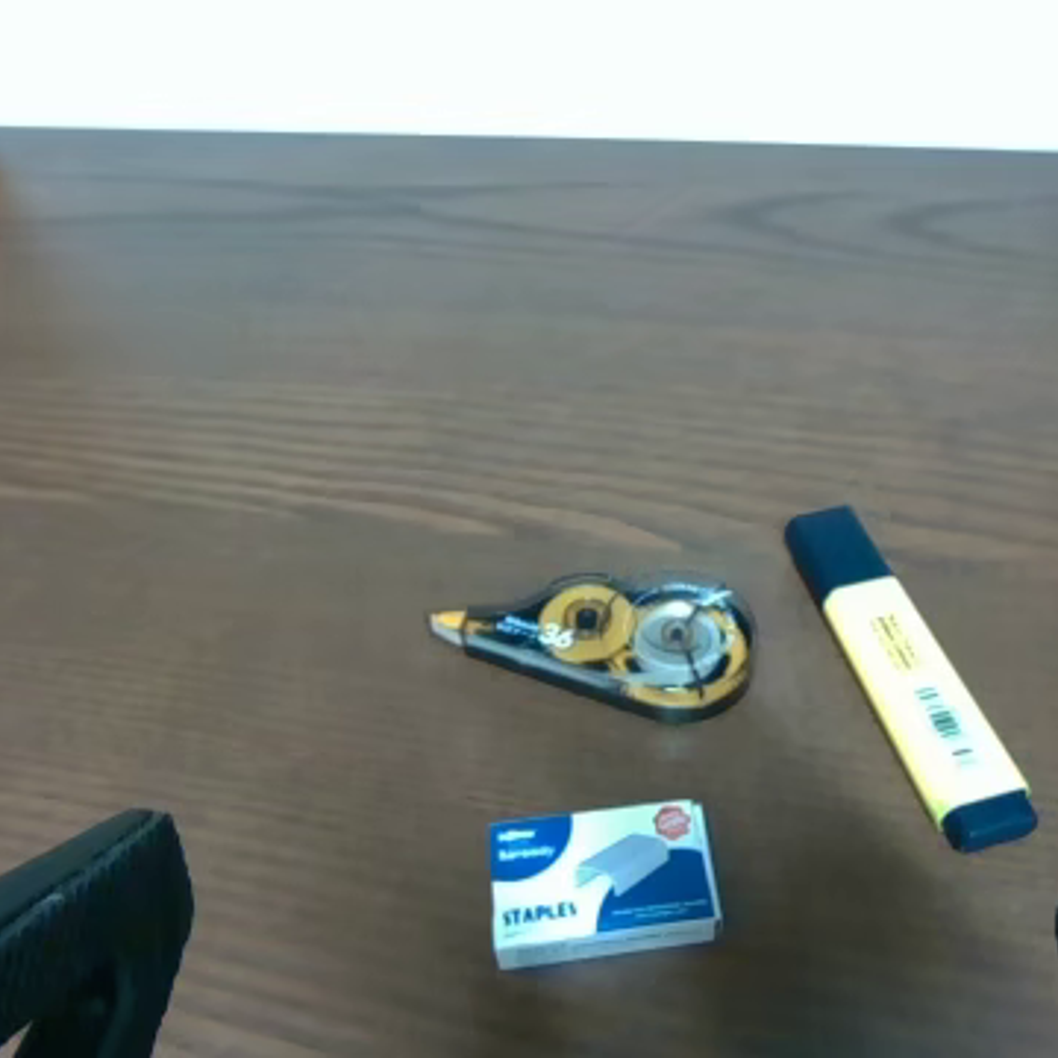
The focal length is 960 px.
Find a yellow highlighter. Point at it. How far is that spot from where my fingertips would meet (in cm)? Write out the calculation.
Where the fingertips would meet: pixel (608, 868), depth ≈ 9.5 cm
Yellow highlighter: pixel (971, 783), depth ≈ 23.9 cm
Ahead = object depth − fingertip depth = 23.9 − 9.5 = 14.4 cm
Right of the fingertips ≈ 9.0 cm
Down from the fingertips ≈ 3.0 cm
Total distance = √(ahead² + right² + down²) = √(14.4² + 9.0² + 3.0²) = 17.2 cm
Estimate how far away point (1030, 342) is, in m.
0.41
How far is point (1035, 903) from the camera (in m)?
0.23
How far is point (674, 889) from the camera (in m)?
0.22
